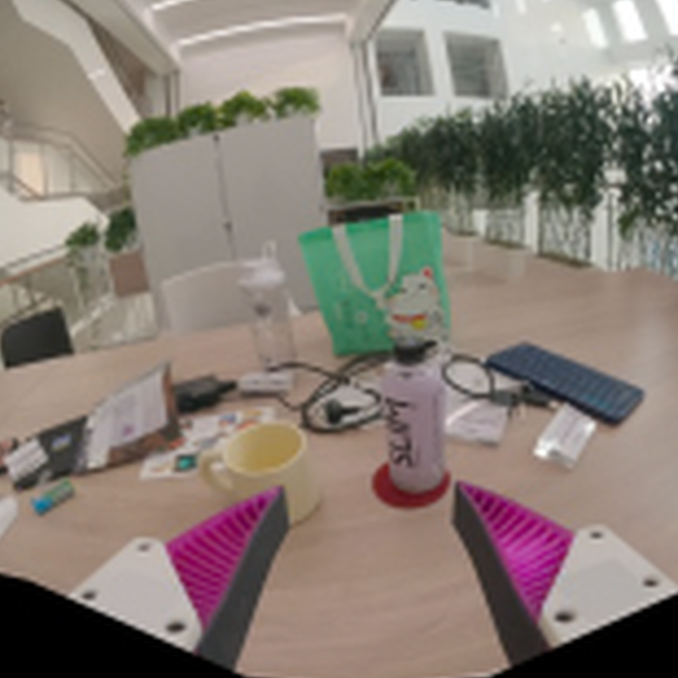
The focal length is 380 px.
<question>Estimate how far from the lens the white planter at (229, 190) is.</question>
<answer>About 9 ft</answer>
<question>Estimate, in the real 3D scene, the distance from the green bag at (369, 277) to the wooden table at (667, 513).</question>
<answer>About 2 ft</answer>
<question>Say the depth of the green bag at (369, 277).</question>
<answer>About 2 ft</answer>
